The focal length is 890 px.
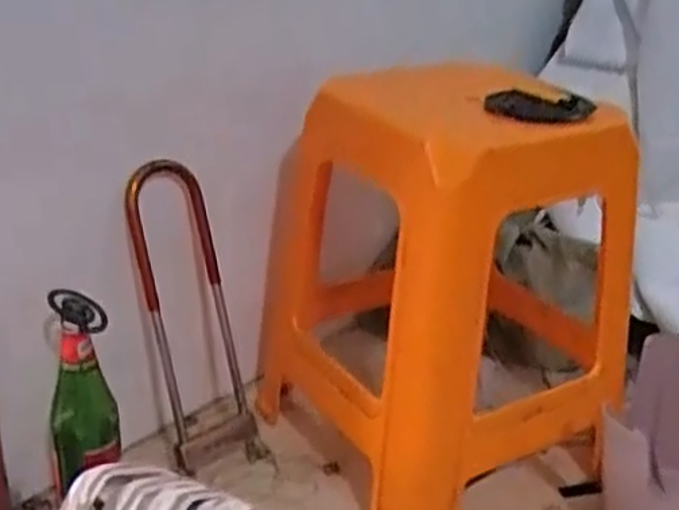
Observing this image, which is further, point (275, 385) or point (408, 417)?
point (275, 385)

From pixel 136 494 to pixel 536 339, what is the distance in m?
0.642

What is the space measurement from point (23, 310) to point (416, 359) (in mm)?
425

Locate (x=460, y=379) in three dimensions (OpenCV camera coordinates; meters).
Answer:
(0.131, 0.135, 0.958)

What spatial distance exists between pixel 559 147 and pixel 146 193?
440 mm

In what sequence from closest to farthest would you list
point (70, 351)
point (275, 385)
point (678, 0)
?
1. point (70, 351)
2. point (275, 385)
3. point (678, 0)

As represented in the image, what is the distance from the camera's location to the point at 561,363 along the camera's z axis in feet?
3.973

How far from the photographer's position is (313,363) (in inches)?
45.33

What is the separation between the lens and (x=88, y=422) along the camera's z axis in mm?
914

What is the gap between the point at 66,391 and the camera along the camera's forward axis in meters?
0.892

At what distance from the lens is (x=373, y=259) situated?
115.4cm

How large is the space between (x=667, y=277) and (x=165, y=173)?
2.458ft

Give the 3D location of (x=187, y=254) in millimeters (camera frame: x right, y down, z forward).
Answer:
(-179, -1, 1049)

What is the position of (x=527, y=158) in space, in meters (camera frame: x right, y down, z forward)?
(0.195, -0.100, 0.918)

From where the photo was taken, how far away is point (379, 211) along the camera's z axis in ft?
3.579

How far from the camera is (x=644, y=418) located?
114.2 cm

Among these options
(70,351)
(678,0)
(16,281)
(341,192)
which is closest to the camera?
(70,351)

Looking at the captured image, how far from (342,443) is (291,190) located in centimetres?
33.2

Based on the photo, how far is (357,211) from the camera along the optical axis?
3.578ft

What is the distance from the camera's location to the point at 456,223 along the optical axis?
918 mm

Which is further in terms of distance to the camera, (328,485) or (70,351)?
(328,485)

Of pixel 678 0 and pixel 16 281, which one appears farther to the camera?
pixel 678 0

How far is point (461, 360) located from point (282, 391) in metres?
0.321
